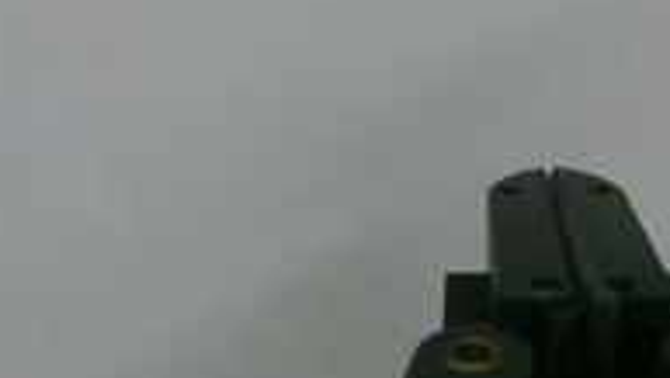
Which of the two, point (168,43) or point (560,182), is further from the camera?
Point (168,43).
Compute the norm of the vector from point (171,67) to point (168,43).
0.8 cm.
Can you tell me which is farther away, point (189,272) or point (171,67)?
Point (171,67).
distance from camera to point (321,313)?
16.0 cm.
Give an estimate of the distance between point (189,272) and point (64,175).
4.4 cm.
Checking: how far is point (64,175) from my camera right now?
19.5 cm.
